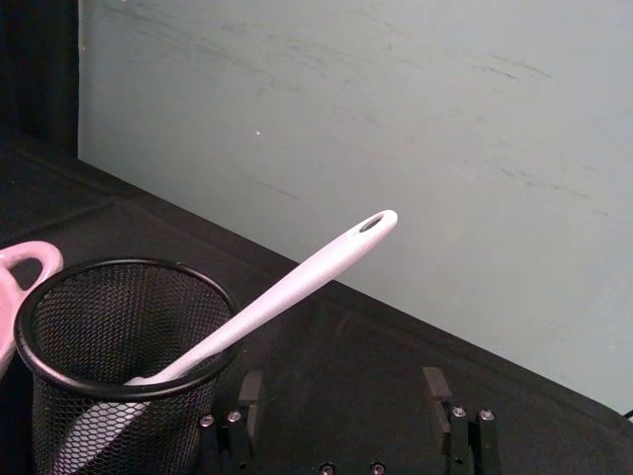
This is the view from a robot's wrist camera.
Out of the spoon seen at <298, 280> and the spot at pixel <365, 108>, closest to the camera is the spoon seen at <298, 280>.
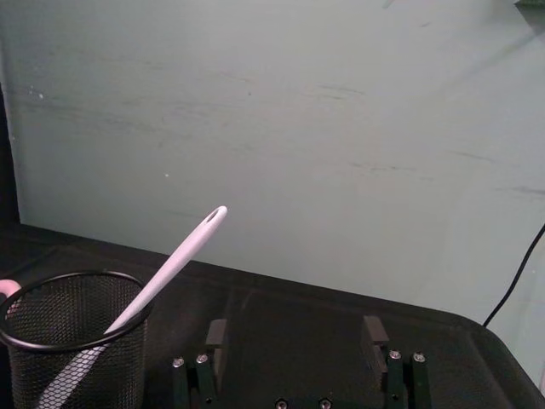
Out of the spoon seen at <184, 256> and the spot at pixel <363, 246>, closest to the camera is the spoon seen at <184, 256>.
